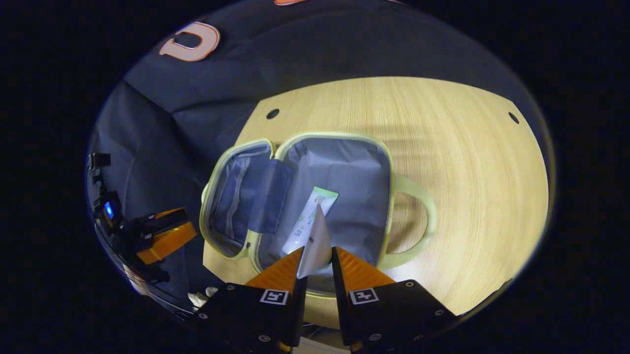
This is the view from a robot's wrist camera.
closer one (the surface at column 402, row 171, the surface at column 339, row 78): The surface at column 402, row 171
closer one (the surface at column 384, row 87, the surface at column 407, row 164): The surface at column 407, row 164
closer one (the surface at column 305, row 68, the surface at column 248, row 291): The surface at column 248, row 291
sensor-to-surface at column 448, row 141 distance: 23.6 centimetres
